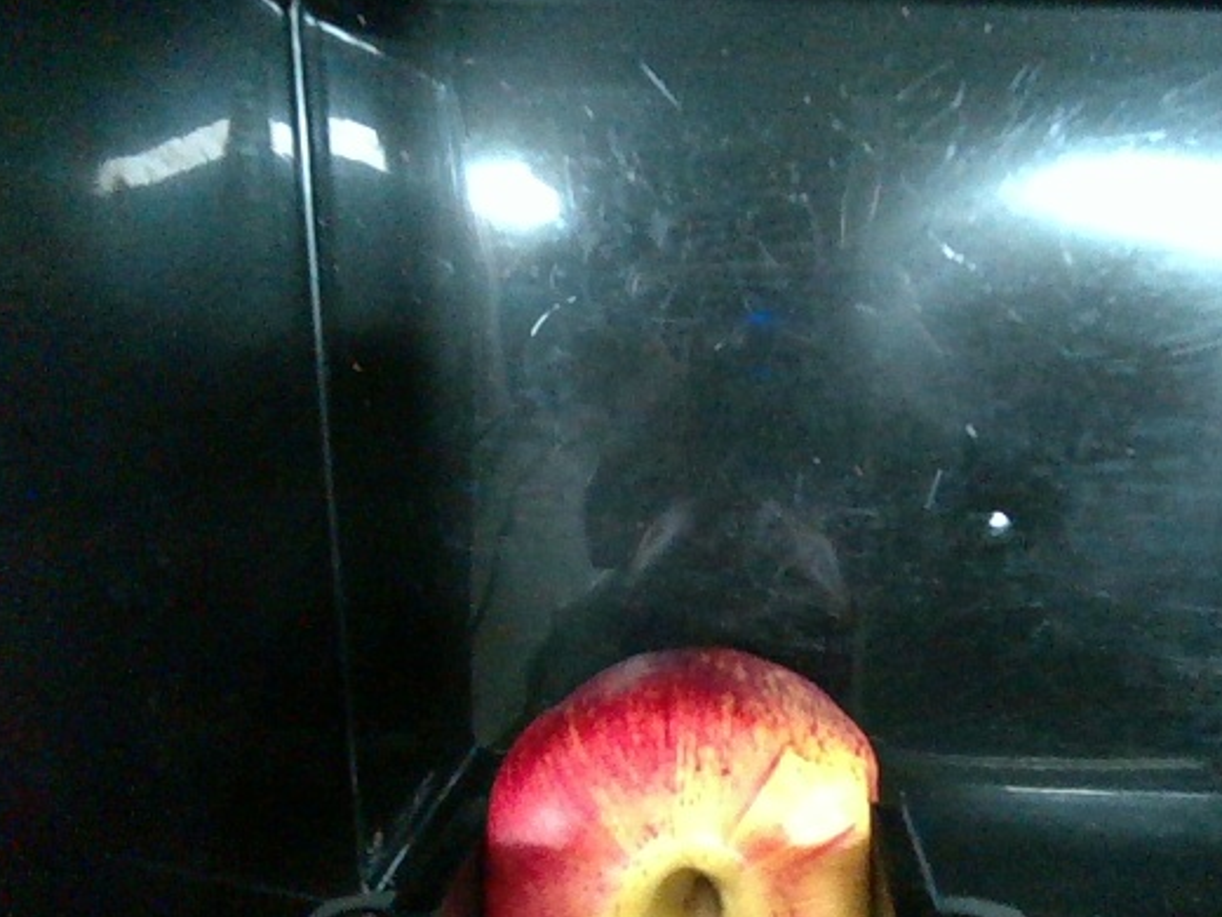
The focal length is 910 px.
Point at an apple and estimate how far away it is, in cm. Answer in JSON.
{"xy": [677, 885], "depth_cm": 14.1}
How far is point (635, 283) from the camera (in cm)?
19.1
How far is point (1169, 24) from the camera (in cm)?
17.1
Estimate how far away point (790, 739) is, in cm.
14.4
